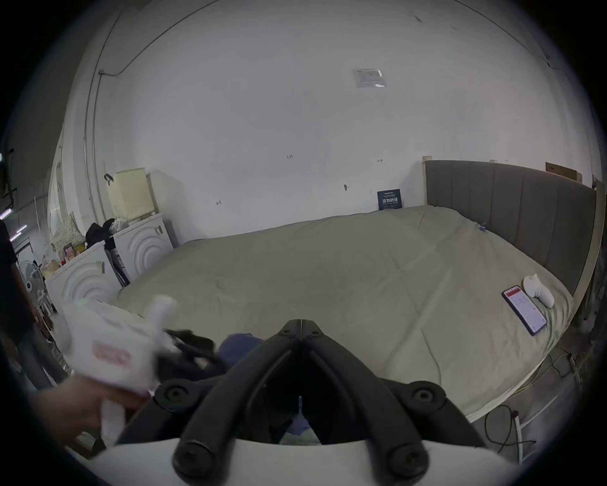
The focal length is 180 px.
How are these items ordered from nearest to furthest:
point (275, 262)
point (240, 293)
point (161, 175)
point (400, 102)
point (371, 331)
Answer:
point (371, 331), point (240, 293), point (275, 262), point (400, 102), point (161, 175)

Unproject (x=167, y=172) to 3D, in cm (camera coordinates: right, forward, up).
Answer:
(-124.5, 125.2, 65.1)

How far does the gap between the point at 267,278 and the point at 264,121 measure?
1079mm

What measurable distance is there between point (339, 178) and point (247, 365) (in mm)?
1237

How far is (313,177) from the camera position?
117.9 centimetres

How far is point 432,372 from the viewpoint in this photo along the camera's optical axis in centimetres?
19.8

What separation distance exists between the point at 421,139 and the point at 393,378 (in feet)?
4.588

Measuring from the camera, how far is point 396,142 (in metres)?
1.010

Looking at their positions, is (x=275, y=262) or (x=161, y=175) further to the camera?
(x=161, y=175)

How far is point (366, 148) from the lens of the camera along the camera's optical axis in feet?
3.488

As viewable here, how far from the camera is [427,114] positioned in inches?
34.24

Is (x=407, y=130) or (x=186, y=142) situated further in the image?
(x=186, y=142)

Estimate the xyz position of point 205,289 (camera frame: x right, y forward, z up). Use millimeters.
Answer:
(-366, 595, -171)

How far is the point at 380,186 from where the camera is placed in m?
1.152

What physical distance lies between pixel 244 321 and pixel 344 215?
0.973 metres

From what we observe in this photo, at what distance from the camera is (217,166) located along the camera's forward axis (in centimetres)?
120.3

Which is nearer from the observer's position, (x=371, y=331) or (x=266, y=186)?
(x=371, y=331)

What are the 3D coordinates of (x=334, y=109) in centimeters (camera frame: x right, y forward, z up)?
(20.8, 97.4, 89.9)

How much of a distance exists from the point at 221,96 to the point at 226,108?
13.3cm

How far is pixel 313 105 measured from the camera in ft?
3.212

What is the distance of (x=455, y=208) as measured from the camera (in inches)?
28.23

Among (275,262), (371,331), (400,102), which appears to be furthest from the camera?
(400,102)

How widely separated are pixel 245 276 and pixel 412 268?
22.46 inches
